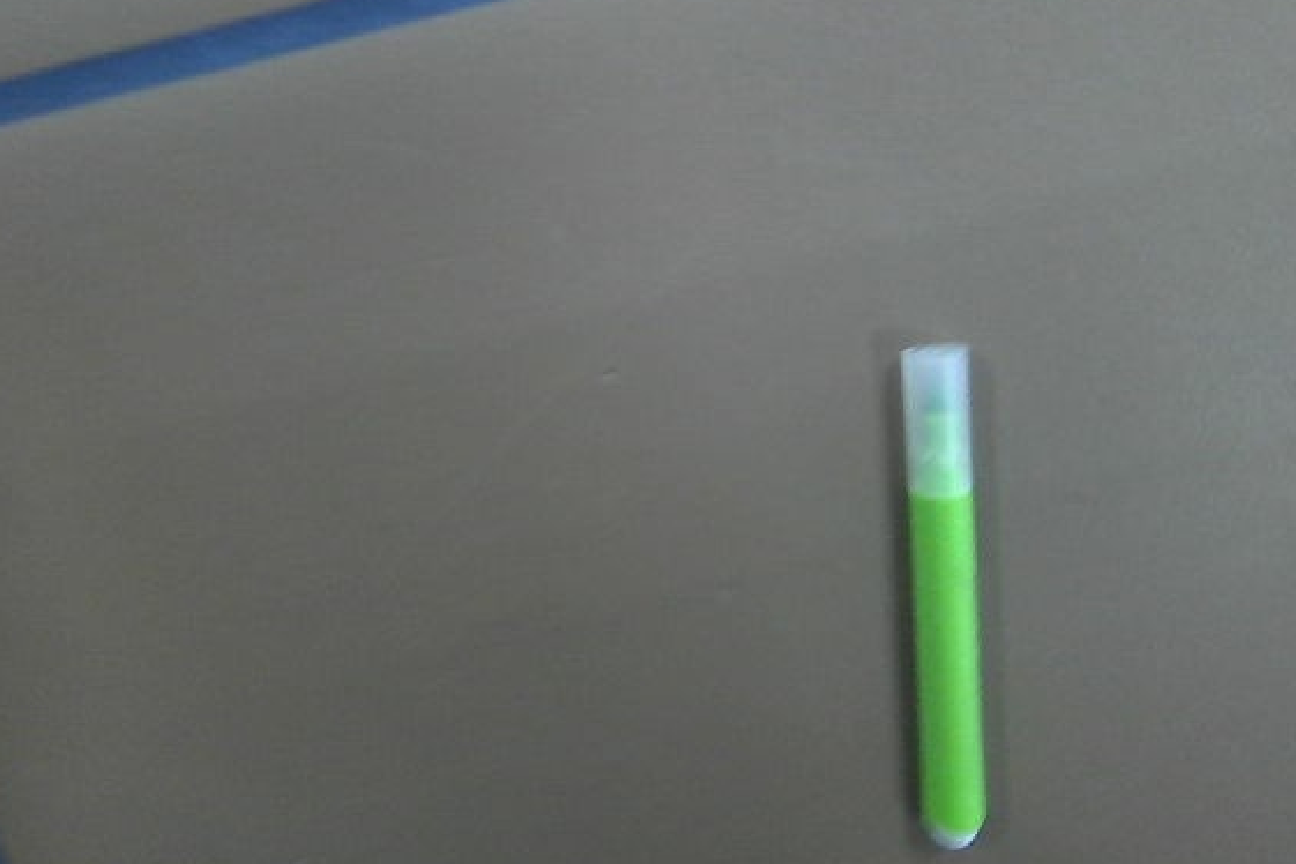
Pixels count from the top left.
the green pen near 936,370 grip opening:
0.6 inches
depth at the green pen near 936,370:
10.5 inches
